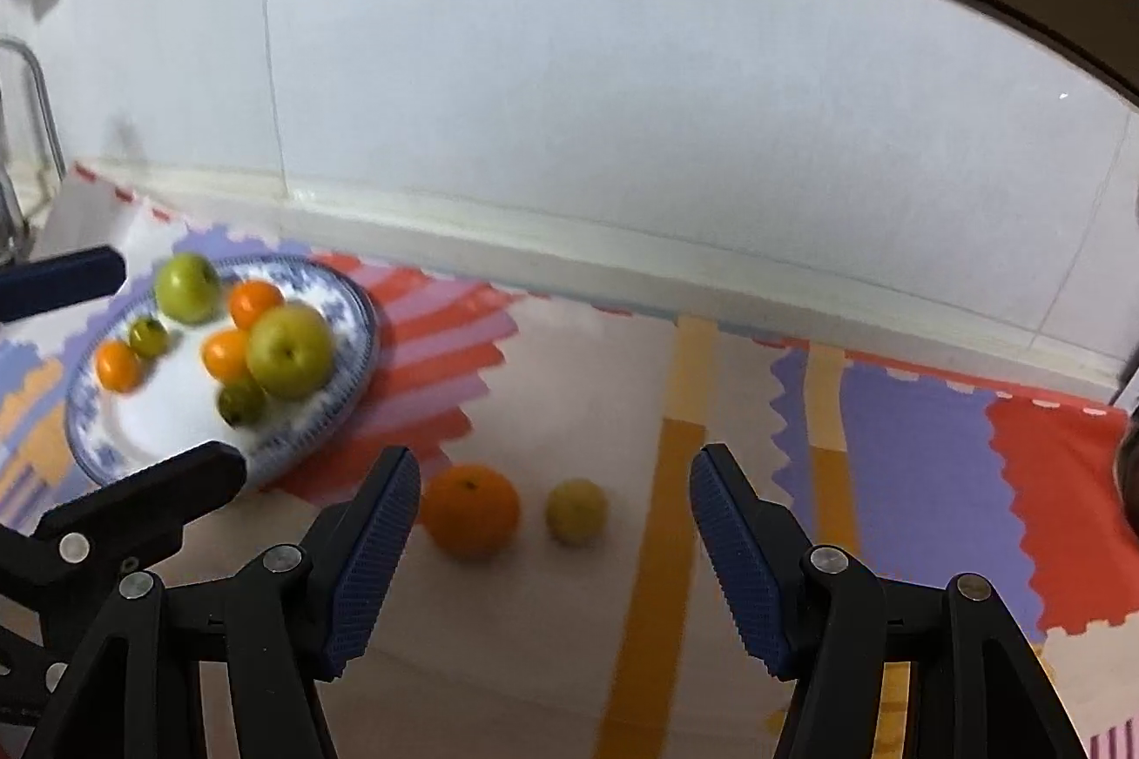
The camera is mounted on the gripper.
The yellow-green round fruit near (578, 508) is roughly 26 mm across.
